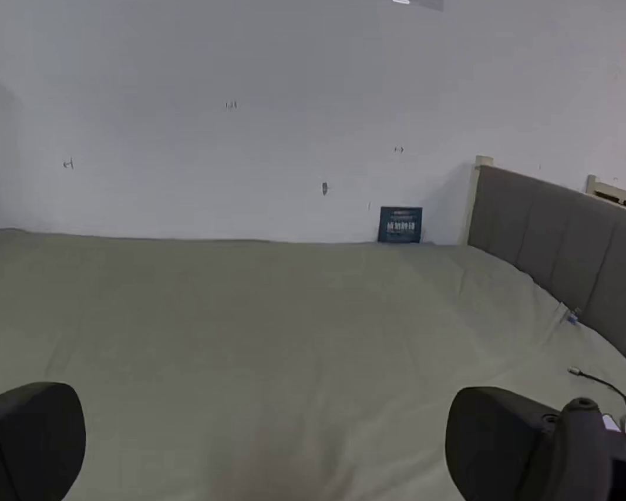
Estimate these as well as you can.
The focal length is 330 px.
Of pixel (447, 248) and pixel (102, 254), the lower depth value goes to pixel (102, 254).
Of pixel (276, 81) and pixel (356, 172), the lower depth value goes to pixel (276, 81).
Of pixel (387, 432) and pixel (366, 329), the lower depth value goes to pixel (387, 432).
In camera coordinates, pixel (128, 70) has a depth of 36.4 in.
Pixel (447, 248) and pixel (128, 70) are 51.7 in apart.
The estimated distance from pixel (356, 172) to pixel (102, 254) is 36.1 in.
